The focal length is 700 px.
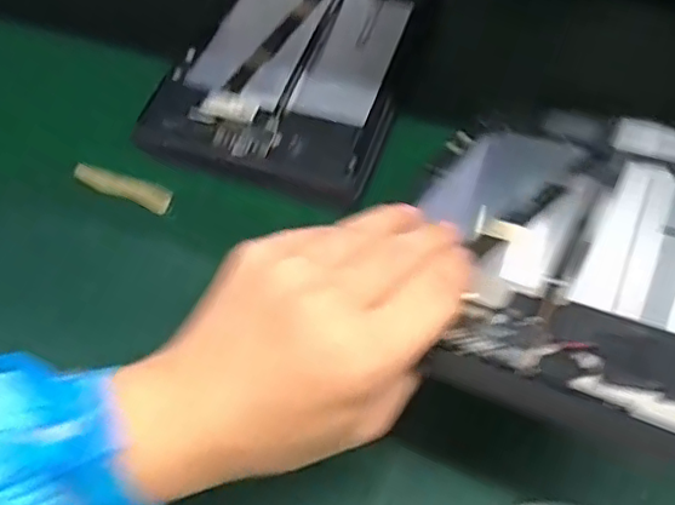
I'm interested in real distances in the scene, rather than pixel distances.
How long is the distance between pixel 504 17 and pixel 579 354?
25.33 inches

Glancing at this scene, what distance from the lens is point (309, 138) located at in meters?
0.436

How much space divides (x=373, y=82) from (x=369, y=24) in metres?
0.061

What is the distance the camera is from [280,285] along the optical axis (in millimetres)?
243

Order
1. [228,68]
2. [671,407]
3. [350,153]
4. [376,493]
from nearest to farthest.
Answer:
[671,407], [376,493], [350,153], [228,68]

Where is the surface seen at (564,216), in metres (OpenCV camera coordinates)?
(0.103, -0.017, 0.316)

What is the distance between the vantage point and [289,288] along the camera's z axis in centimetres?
24.1

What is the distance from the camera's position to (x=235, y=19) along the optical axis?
50.4 cm

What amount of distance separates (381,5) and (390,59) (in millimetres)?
57

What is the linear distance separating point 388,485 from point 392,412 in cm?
9.6

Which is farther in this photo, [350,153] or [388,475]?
[350,153]

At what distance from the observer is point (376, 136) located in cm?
44.9

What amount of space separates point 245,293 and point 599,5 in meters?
0.746

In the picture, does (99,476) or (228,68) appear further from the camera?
(228,68)

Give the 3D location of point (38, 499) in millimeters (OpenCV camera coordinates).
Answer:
(-99, 81, 236)

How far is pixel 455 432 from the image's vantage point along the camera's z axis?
36.9 centimetres

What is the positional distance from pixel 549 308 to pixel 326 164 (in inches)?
8.18

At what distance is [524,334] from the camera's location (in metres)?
0.249

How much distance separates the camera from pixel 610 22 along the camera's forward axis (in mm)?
841

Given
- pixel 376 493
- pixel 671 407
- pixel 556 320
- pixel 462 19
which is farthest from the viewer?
pixel 462 19

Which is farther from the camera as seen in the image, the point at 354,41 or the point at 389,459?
the point at 354,41

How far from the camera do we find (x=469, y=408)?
369mm

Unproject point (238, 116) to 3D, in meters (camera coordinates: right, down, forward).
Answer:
(-0.064, -0.088, 0.447)
